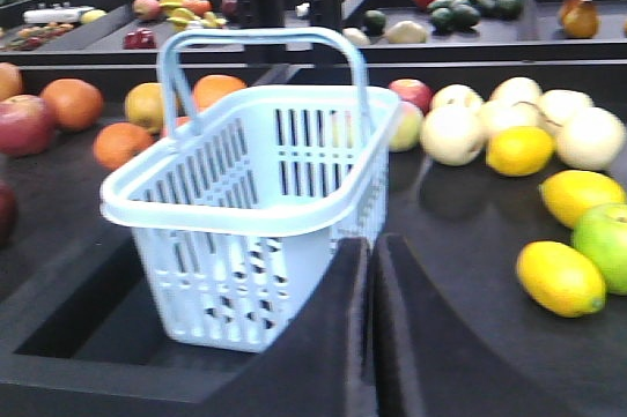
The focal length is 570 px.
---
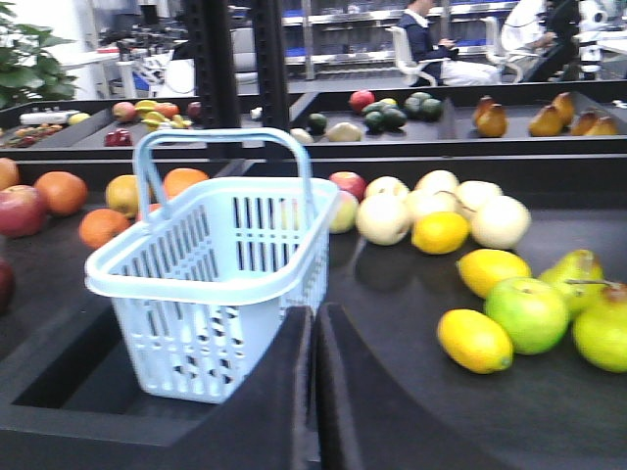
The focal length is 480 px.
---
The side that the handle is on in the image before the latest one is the left.
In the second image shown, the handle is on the left.
